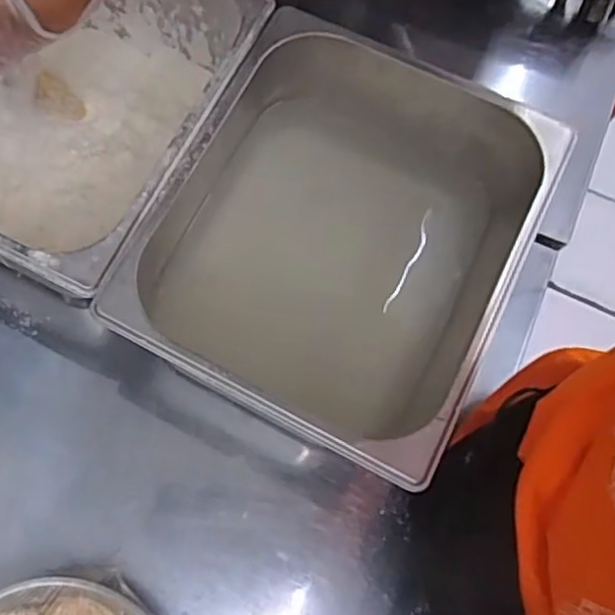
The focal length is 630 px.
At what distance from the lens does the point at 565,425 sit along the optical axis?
0.441 meters

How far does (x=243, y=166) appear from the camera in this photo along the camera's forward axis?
0.639 metres

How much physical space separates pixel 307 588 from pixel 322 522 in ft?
0.186

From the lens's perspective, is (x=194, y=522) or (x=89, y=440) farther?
(x=89, y=440)

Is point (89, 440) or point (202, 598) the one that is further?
point (89, 440)

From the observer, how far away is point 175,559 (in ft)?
1.730

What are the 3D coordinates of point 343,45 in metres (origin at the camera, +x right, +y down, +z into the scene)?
(0.023, -0.225, 0.576)

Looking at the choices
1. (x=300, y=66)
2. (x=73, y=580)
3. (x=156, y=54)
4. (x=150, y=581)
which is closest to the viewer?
(x=73, y=580)

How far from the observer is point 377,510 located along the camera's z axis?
57.2 cm

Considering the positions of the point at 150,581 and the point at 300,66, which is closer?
the point at 150,581

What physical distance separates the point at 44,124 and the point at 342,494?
18.11 inches

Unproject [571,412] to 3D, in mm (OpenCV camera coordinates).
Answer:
(157, 67, 443)

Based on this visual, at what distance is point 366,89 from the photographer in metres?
0.613

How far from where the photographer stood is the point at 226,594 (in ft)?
1.733

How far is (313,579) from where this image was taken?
548 mm

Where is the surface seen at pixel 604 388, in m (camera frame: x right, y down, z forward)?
(0.173, 0.051, 0.437)

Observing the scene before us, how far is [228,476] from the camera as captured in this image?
1.844 ft

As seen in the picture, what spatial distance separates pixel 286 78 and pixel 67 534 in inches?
18.13

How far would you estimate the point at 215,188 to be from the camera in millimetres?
638

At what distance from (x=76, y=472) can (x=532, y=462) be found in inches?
15.27

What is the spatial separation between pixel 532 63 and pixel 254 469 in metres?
0.580

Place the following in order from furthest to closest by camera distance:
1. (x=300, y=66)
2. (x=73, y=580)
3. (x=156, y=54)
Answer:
(x=156, y=54), (x=300, y=66), (x=73, y=580)

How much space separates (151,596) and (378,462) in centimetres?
23.8
